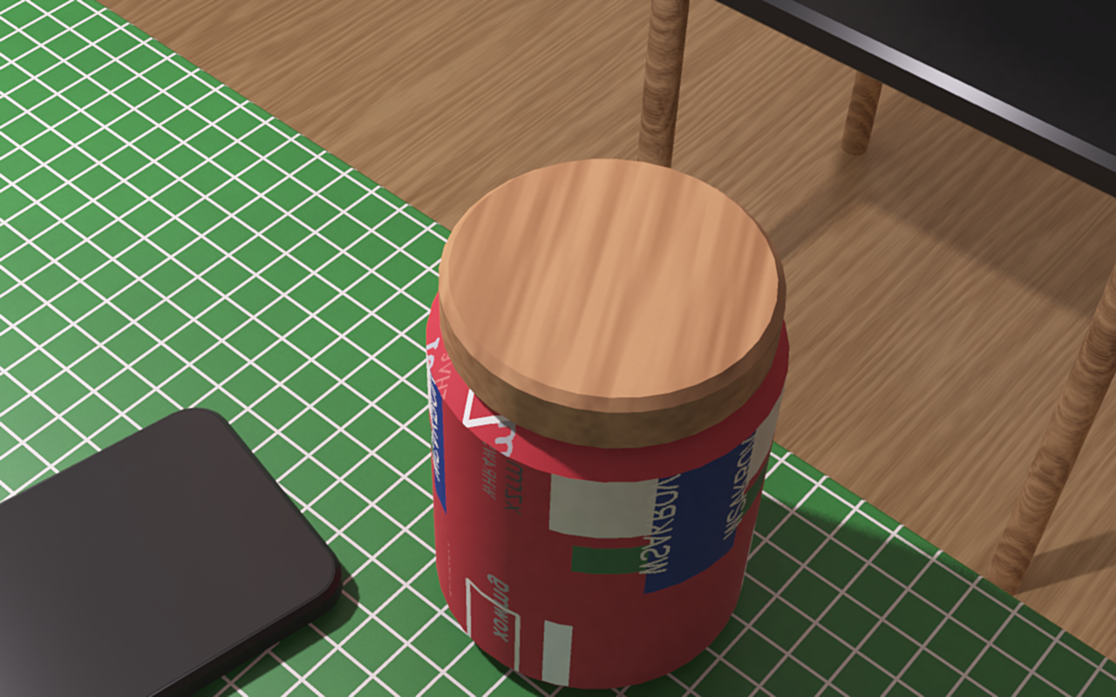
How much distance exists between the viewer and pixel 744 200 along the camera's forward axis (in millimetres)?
1629

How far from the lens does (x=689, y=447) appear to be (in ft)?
1.047

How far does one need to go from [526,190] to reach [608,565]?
8.1 cm

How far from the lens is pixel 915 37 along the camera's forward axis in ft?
3.511

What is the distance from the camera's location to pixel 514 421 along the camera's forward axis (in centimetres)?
31.6

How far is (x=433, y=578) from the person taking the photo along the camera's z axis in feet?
1.324

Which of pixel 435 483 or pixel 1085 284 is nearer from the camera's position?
pixel 435 483

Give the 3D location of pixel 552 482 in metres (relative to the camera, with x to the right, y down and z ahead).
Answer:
(-0.001, 0.026, 0.320)

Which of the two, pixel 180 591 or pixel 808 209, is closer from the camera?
pixel 180 591

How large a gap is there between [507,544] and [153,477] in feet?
0.376

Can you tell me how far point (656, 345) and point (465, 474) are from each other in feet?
0.172

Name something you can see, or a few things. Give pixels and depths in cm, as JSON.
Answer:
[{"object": "jar", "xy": [602, 416], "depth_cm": 30.6}]

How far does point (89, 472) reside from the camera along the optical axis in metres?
0.411

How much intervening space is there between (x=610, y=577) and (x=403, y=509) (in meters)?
0.091

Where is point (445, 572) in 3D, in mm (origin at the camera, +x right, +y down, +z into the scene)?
(-26, 53, 382)

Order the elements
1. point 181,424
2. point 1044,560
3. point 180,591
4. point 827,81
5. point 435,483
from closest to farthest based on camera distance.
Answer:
point 435,483, point 180,591, point 181,424, point 1044,560, point 827,81

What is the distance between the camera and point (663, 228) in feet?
1.100

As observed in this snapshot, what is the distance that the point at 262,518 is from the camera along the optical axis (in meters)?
0.404
